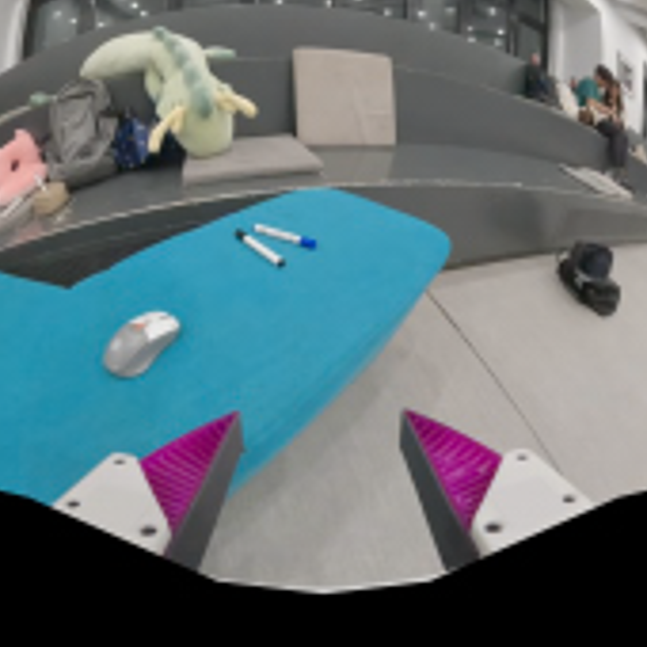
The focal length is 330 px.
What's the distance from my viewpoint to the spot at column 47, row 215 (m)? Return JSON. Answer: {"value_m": 0.776}
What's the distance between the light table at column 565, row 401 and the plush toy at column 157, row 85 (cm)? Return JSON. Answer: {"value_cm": 188.3}
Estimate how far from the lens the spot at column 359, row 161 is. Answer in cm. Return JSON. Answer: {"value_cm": 113.5}
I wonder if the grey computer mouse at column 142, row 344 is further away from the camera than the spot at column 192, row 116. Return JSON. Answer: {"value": false}
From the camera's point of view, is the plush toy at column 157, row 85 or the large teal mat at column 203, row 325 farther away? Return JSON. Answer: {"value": "plush toy"}
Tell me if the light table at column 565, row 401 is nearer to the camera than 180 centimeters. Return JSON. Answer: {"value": true}
